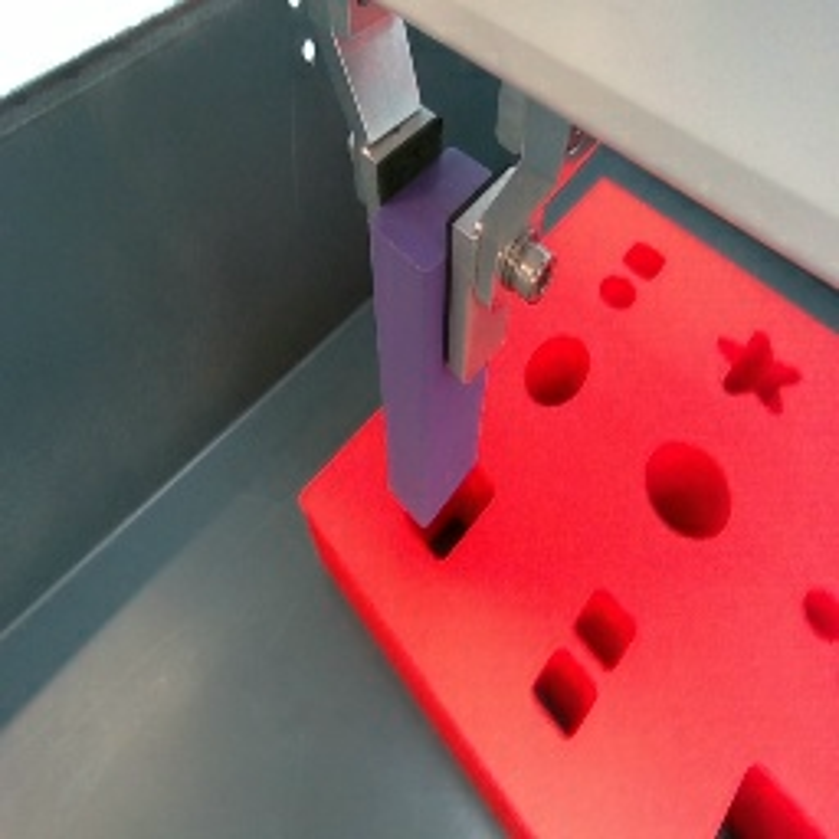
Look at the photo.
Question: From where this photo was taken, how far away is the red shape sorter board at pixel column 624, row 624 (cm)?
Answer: 19.9 cm

